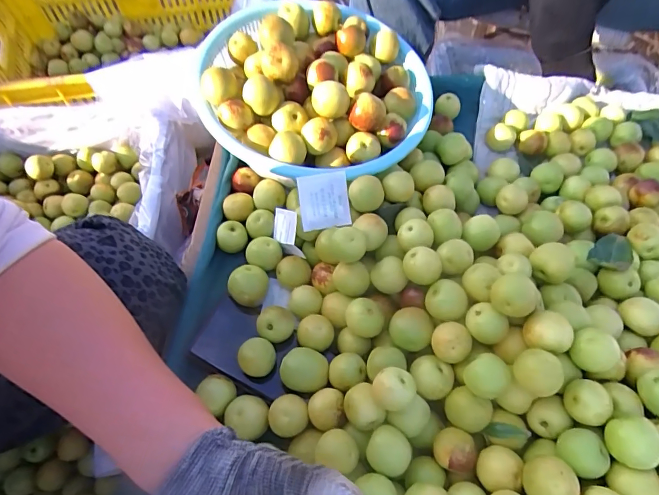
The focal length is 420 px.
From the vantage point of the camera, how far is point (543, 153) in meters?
0.564

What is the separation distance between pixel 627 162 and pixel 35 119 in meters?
0.903

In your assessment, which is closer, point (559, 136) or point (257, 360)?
point (257, 360)

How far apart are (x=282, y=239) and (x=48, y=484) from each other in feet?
1.379

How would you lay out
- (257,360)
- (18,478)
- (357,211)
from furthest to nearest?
(18,478) → (357,211) → (257,360)

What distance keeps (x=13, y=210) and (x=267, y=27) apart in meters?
0.309

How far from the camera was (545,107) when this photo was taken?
59.9cm

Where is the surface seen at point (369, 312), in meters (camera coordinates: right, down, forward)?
(0.037, 0.060, 0.391)

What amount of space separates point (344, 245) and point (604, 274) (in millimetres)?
261

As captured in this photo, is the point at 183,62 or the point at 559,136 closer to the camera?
the point at 559,136

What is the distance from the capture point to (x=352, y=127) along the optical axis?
45.8 cm

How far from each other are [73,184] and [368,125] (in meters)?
0.587

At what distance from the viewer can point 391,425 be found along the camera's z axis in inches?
14.02

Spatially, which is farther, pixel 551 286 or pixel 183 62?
pixel 183 62

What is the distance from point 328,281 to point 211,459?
0.214m

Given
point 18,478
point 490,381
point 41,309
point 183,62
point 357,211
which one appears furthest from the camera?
point 183,62

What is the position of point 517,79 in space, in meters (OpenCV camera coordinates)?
(0.268, -0.239, 0.599)

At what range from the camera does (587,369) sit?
0.345m

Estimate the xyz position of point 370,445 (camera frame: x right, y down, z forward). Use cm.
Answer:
(3.4, 16.2, 34.5)

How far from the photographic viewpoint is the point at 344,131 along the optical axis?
463 mm

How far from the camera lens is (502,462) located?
1.093 ft

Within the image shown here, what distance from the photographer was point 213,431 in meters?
0.269

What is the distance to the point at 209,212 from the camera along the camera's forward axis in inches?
18.47
